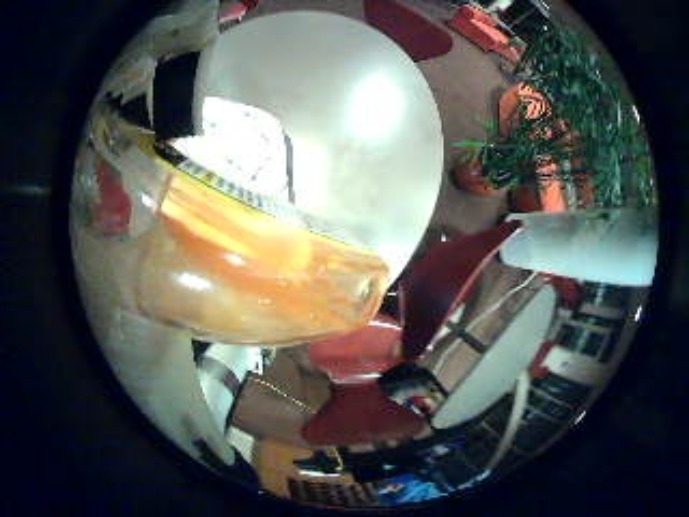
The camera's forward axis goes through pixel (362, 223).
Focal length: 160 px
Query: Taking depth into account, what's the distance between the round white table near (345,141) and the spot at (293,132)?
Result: roughly 0.096 metres
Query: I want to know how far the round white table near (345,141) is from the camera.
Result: roughly 0.274 metres
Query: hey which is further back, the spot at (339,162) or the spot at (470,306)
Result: the spot at (470,306)
